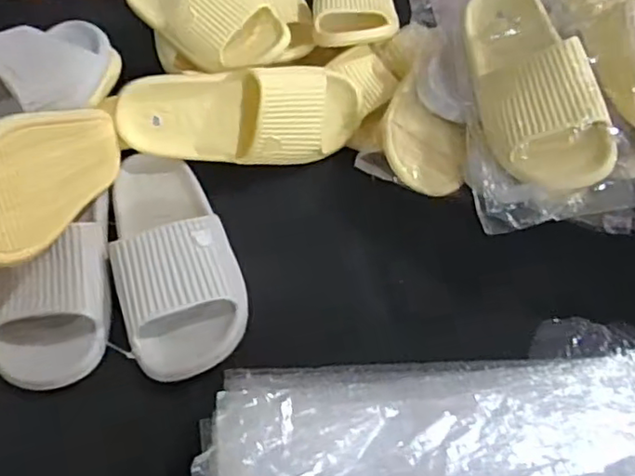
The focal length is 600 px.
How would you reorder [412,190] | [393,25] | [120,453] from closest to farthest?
[120,453], [412,190], [393,25]

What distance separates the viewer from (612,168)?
0.527 metres

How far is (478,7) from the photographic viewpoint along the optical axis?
632 mm

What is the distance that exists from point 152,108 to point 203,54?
114 millimetres

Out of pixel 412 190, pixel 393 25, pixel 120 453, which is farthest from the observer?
pixel 393 25

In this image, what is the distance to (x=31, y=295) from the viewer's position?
0.549 meters

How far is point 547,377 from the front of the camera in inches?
17.33

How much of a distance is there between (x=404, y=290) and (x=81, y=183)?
0.329 metres

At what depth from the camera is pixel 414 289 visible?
1.972 feet

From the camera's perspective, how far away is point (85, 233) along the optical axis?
1.836 ft

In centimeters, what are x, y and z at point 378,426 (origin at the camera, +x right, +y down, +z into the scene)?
(4.3, 13.3, 42.2)

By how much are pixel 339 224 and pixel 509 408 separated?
0.896 feet

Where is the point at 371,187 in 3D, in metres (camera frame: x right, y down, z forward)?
(0.056, -0.053, 0.623)

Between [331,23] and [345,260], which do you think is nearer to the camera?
[345,260]

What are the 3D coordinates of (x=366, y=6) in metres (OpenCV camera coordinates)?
(0.060, -0.280, 0.724)

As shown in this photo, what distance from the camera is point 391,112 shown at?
0.629 m

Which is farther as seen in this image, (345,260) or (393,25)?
(393,25)

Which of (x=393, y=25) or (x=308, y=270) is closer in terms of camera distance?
(x=308, y=270)

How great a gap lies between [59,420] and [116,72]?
1.407 feet

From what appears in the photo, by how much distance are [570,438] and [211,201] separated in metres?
0.415

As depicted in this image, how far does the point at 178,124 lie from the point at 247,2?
0.590 ft

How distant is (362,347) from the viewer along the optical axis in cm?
60.6

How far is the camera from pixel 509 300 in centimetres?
58.6
